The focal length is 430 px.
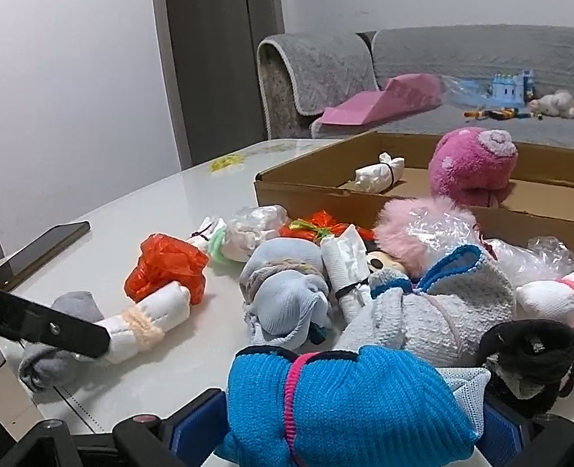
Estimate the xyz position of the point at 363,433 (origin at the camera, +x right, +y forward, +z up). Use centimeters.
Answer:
(1.9, 9.9, -5.0)

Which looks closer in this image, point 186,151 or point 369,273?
point 369,273

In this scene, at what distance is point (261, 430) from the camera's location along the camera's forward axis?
0.106 metres

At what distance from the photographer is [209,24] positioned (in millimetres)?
2298

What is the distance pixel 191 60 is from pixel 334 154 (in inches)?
91.54

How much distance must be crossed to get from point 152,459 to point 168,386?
0.156 m

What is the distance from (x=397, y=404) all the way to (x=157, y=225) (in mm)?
423

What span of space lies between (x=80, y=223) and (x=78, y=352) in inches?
14.34

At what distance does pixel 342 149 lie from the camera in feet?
1.565

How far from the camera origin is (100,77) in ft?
4.756

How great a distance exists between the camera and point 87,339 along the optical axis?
20.6cm

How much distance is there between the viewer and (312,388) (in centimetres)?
10.9

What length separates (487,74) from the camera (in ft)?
4.968

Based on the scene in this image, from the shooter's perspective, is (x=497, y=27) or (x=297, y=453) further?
(x=497, y=27)

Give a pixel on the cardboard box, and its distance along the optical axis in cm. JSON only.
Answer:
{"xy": [568, 223], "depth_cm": 21.2}

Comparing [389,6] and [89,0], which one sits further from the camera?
[389,6]

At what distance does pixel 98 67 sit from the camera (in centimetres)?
143.3

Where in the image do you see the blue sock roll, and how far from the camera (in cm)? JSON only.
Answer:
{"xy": [349, 417], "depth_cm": 10.1}

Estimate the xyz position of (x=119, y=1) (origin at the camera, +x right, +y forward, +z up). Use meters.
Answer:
(-0.681, 1.426, 0.925)
